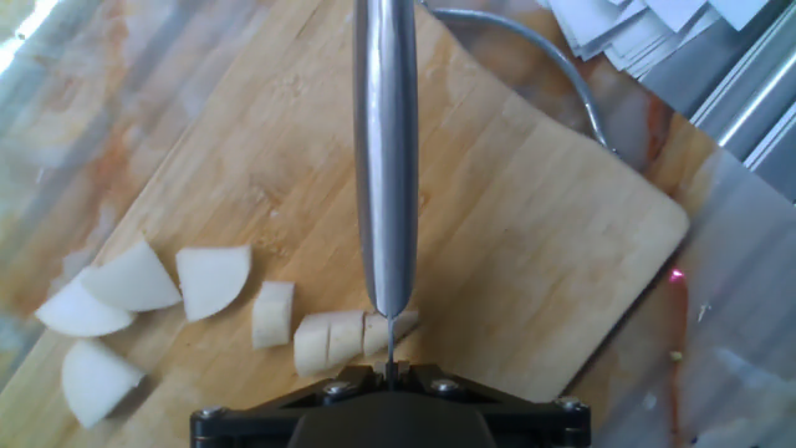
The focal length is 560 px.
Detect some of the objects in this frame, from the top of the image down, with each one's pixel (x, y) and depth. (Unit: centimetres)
1. white paper: [643, 32], 29.0 cm
2. wooden cutting board: [535, 239], 29.0 cm
3. white vegetable piece: [212, 279], 27.8 cm
4. white vegetable piece: [136, 280], 26.9 cm
5. white vegetable piece: [271, 309], 26.2 cm
6. white vegetable piece: [74, 311], 27.0 cm
7. white vegetable piece: [376, 326], 28.0 cm
8. white vegetable piece: [346, 329], 26.5 cm
9. white vegetable piece: [311, 337], 26.2 cm
10. white vegetable piece: [93, 377], 27.5 cm

